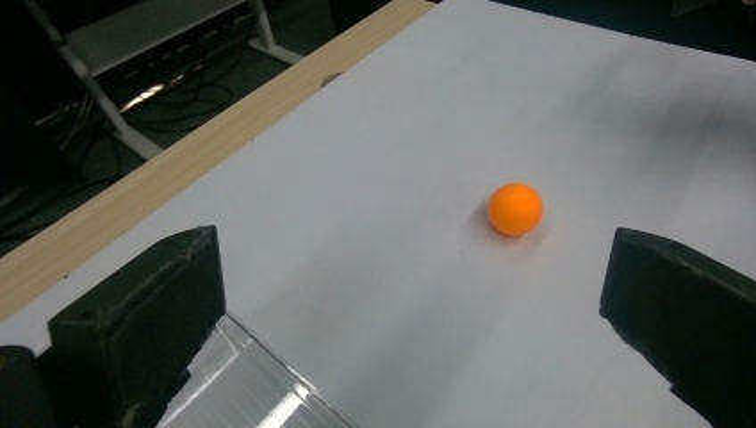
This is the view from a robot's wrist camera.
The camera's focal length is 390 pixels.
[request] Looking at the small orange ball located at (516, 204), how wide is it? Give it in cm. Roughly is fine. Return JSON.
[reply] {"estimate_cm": 4}
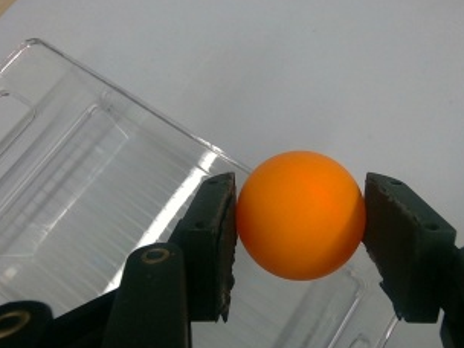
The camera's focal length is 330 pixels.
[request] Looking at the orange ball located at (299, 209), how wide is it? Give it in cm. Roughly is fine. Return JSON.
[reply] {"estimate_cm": 3}
